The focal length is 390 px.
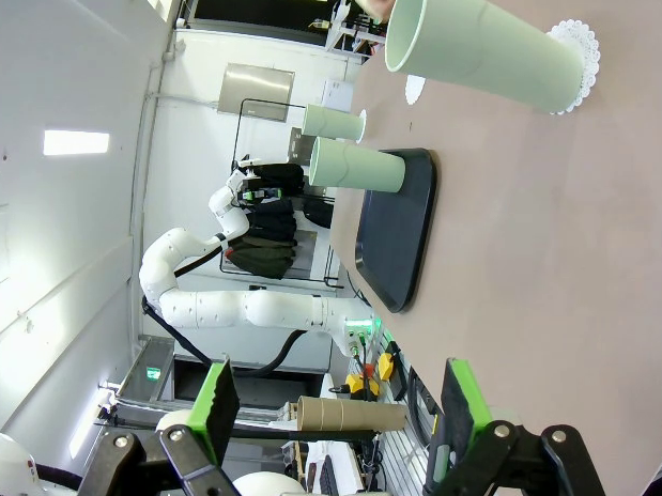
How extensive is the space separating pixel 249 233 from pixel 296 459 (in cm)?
241.6

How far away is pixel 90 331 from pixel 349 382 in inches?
119.21

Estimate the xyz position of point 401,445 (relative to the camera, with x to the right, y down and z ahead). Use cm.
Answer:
(16.9, 46.7, 83.1)

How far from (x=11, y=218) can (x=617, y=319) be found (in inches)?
102.78

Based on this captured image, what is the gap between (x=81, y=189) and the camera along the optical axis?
2.630m

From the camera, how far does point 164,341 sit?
4627mm

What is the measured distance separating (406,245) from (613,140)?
40.5 centimetres

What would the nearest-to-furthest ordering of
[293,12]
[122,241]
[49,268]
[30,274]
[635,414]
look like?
[635,414], [30,274], [49,268], [122,241], [293,12]

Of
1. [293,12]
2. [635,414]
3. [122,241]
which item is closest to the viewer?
[635,414]

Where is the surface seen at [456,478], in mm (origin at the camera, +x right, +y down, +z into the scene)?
(30, 55, 79)

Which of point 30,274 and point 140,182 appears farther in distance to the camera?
point 140,182

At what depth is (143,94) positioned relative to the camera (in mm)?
3522

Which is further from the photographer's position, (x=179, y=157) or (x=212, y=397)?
(x=179, y=157)

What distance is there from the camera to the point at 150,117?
3.770 m

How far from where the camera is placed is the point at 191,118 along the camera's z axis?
13.259ft

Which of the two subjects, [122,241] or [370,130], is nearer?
[370,130]

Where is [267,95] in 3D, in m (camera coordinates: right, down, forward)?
(-0.712, -1.735, 4.150)

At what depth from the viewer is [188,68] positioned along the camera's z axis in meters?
3.918

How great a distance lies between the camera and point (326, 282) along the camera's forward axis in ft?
15.654

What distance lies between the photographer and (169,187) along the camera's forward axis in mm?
4144

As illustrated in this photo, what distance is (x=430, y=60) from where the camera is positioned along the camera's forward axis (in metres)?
0.250

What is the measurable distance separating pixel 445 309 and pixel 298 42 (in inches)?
174.35
